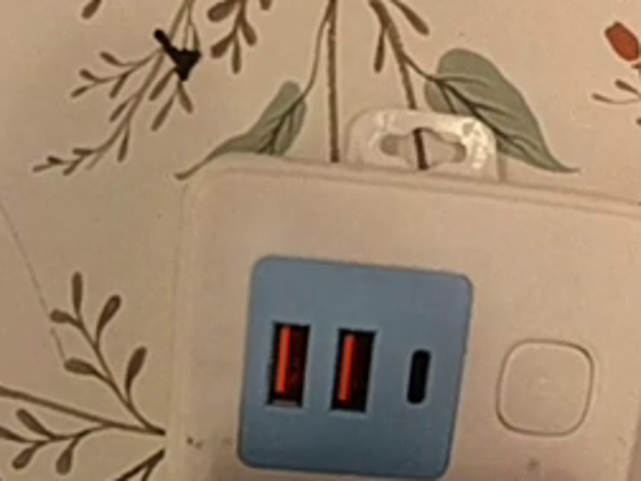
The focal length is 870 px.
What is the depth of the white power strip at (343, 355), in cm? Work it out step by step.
Physical size ≈ 7.6 cm
Edge pixels: (179, 316), (636, 426)
Apparent size = √((636 - 179)² + (426 - 316)²) = 470 px
Depth = focal length × physical size / apparent size = 870 × 7.6 / 470 = 14.1 cm
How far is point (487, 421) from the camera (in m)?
0.134
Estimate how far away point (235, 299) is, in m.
0.131
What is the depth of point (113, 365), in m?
0.165
